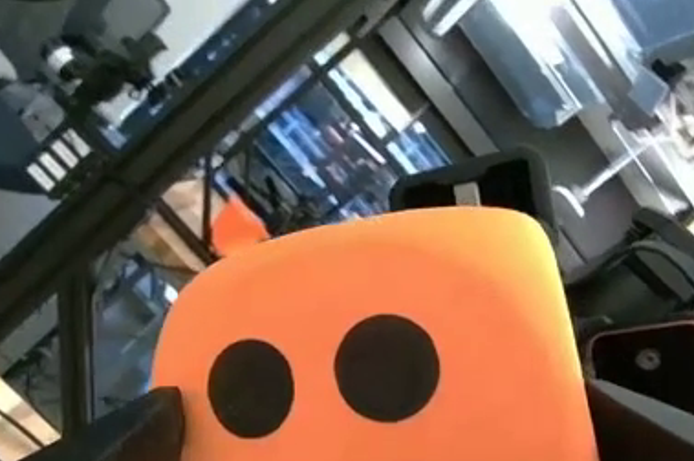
**Question:** To center the gripper on the die near [570, 447], go left or right?
**Answer:** right

